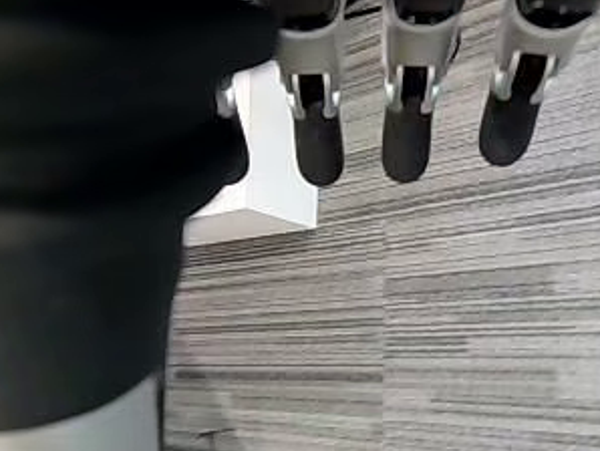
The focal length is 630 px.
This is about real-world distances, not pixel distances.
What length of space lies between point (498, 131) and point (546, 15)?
6.7cm

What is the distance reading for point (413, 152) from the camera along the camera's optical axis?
0.186 meters

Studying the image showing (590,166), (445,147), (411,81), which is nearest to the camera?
(411,81)

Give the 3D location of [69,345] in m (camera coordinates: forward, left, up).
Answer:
(0.059, 0.022, -0.011)

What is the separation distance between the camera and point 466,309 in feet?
2.242

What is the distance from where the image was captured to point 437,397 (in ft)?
2.239

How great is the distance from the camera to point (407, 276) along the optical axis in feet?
2.406

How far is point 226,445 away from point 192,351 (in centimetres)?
15.2

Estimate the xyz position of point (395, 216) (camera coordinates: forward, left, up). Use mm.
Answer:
(758, -114, 10)

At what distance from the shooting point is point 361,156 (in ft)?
2.636

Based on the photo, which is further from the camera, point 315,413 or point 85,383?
point 315,413

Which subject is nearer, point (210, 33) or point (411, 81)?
point (210, 33)

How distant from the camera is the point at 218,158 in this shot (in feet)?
0.223

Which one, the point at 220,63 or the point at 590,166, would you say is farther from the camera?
the point at 590,166

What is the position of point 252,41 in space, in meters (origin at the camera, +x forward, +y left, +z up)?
(0.067, 0.005, 0.018)

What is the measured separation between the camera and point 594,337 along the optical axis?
0.600 m

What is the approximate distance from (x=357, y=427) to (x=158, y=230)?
71.9 cm

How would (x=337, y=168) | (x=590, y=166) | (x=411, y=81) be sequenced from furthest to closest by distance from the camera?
1. (x=590, y=166)
2. (x=337, y=168)
3. (x=411, y=81)

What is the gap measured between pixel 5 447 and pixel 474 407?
65.6cm

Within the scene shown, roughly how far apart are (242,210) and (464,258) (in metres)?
0.258

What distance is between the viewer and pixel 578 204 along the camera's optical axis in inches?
24.98

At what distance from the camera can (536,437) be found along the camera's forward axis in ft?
2.012
